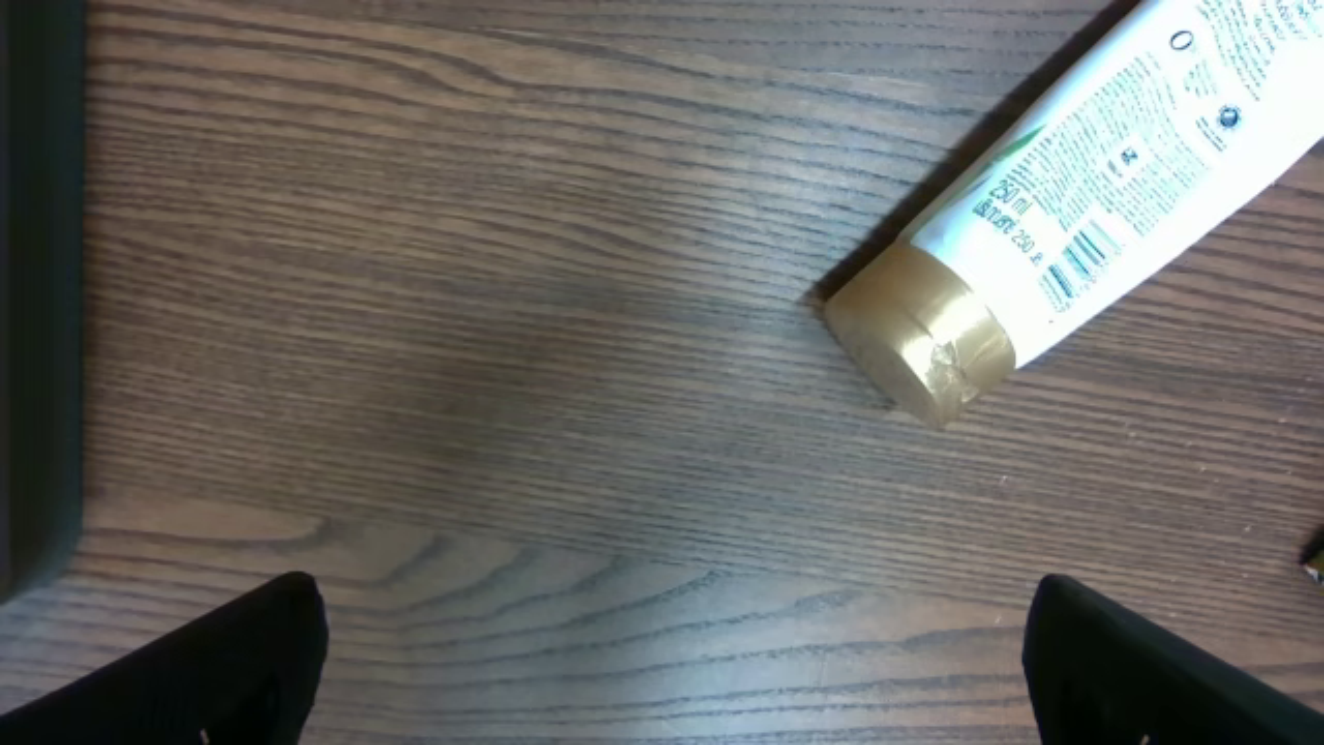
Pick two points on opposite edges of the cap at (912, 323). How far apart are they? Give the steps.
Real span: about 4.5 cm
Edge pixels: (864, 269), (976, 396)
Span in pixels = sqrt((976 - 864)^2 + (396 - 269)^2) = 169 px
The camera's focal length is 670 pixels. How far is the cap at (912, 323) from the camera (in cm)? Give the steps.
Distance = focal length * real span / span in pixels = 670 * 4.5 / 169 = 17.8 cm
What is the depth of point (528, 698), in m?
0.242
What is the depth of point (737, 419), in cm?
22.3
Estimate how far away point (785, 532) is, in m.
0.229
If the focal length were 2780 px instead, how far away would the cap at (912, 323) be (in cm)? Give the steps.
Distance = focal length * real span / span in pixels = 2780 * 4.5 / 169 = 74.0 cm
